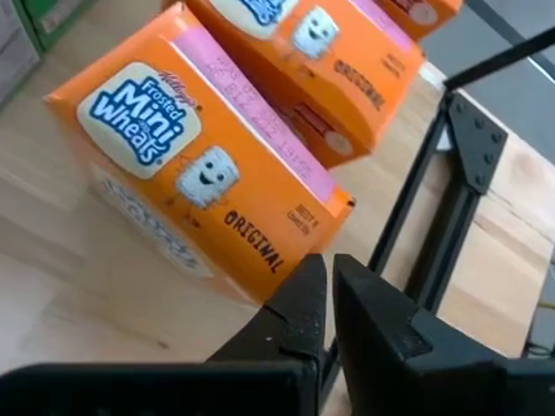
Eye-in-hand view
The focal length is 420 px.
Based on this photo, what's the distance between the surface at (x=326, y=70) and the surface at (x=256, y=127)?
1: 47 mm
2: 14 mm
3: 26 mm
3
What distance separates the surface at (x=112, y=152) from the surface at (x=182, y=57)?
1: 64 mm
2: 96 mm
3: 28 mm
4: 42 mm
3
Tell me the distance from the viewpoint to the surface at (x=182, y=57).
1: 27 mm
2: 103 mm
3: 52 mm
2
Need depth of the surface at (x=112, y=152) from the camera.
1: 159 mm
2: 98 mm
2
